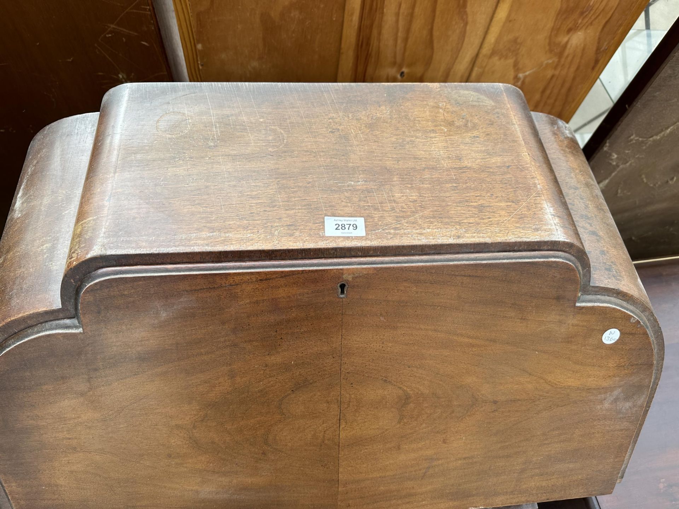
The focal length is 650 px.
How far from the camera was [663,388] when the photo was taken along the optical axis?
1.26 meters

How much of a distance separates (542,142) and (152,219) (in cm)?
60

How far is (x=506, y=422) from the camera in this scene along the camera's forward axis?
94 centimetres

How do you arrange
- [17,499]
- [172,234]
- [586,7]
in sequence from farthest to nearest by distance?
[586,7] > [17,499] > [172,234]

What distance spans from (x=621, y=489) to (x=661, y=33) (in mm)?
836

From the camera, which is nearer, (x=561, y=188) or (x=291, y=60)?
(x=561, y=188)

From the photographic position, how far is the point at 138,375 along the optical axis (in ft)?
2.67

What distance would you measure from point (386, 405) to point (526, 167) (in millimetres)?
378

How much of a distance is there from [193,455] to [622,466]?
2.16 feet

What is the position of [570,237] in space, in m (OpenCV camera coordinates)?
(0.29, -0.02, 0.80)

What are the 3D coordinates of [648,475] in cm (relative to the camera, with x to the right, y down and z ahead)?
(55, 40, 116)

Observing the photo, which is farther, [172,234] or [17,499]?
[17,499]

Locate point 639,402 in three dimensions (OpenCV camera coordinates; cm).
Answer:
(44, 22, 95)

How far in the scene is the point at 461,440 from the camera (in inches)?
37.2

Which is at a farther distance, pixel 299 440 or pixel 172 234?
pixel 299 440

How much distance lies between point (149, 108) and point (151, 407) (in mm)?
409

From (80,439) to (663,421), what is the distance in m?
1.02

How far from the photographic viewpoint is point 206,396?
85 cm

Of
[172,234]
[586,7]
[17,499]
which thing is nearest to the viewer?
[172,234]

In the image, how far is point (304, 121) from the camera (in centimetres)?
92

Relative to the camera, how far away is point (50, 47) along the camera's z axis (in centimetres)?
106

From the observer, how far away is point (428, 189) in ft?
2.76

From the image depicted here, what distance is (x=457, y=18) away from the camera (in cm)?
110
